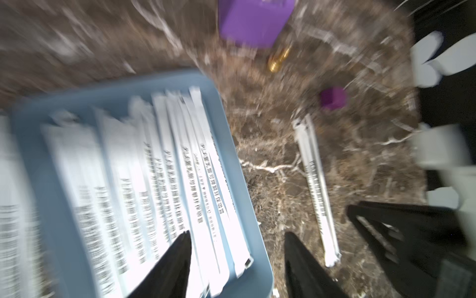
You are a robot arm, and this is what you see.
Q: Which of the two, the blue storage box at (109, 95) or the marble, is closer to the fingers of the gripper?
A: The blue storage box.
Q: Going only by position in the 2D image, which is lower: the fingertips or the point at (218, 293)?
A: The point at (218, 293).
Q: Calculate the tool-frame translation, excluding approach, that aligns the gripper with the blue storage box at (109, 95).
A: Left 13.0 cm, up 5.2 cm.
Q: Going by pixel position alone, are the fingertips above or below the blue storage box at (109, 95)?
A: Below.
